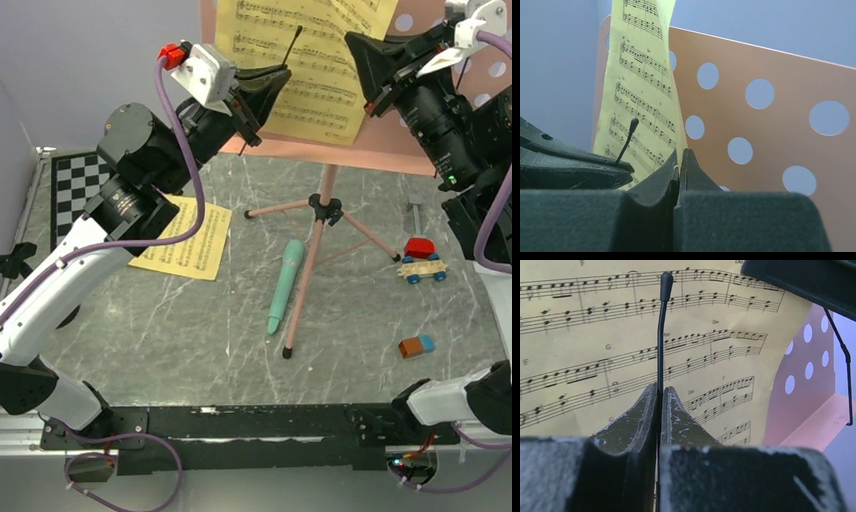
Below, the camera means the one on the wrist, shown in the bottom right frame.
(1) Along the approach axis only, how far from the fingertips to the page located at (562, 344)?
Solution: Estimated 12 mm.
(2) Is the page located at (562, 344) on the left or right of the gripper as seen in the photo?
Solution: Left for the page located at (562, 344).
